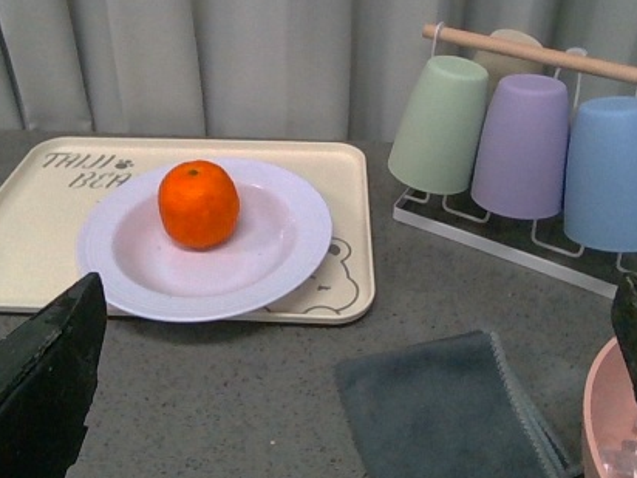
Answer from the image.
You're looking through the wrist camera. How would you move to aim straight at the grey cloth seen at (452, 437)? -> Slide 9.0 centimeters right and 28.0 centimeters down.
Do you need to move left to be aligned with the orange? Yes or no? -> yes
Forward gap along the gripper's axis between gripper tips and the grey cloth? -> About 16.8 centimeters.
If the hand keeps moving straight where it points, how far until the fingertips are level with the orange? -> That'd be 36.1 centimeters.
